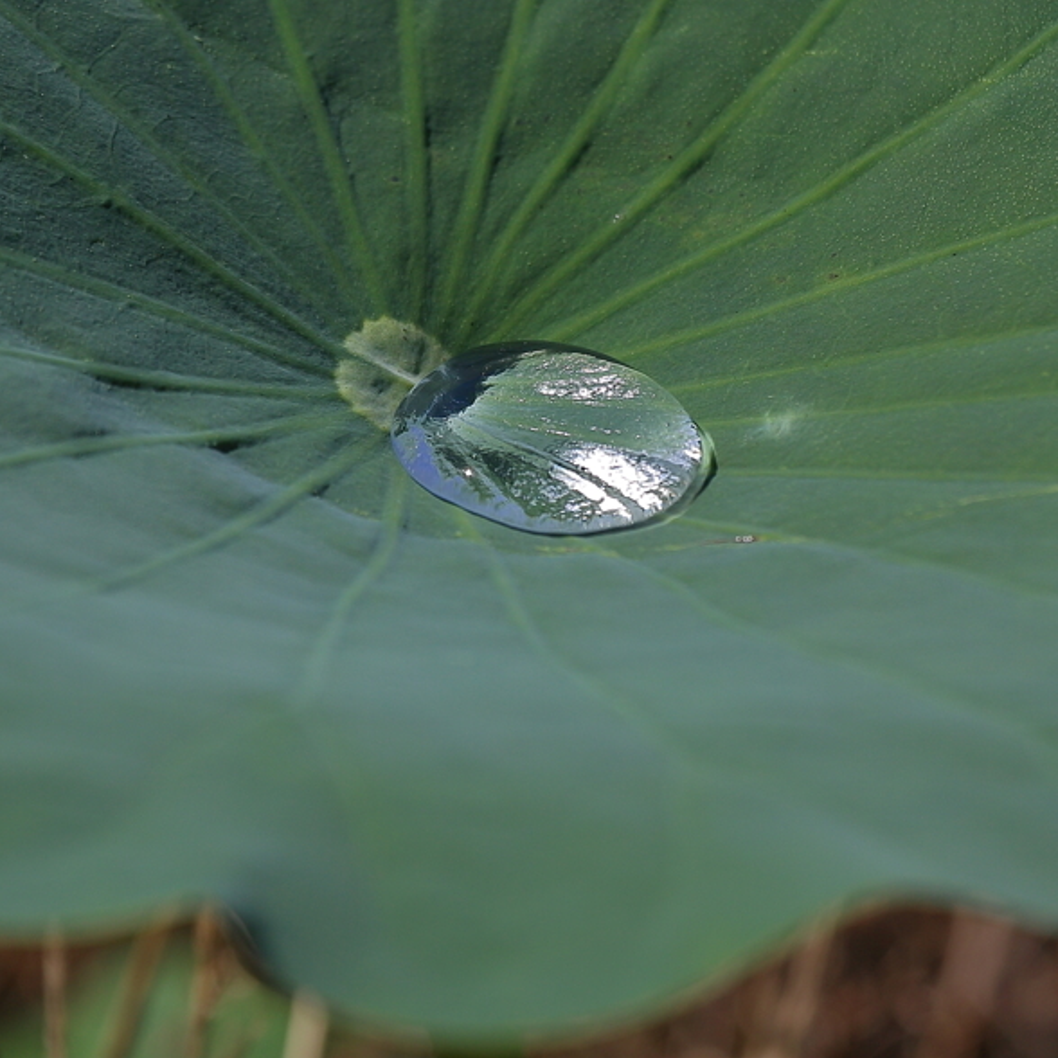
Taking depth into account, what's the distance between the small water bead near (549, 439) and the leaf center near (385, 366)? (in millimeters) Approximately 31 mm.
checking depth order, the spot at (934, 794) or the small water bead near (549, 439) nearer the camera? Closer: the spot at (934, 794)
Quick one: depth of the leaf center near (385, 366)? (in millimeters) Roughly 340 mm.
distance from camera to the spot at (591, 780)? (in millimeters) Close to 232 mm.
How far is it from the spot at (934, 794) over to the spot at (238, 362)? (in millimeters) Around 143 mm, point to point.
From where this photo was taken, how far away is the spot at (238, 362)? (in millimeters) 328 mm from the camera.
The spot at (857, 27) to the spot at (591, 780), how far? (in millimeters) That's roughly 170 mm.
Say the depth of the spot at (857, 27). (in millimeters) 352 mm.
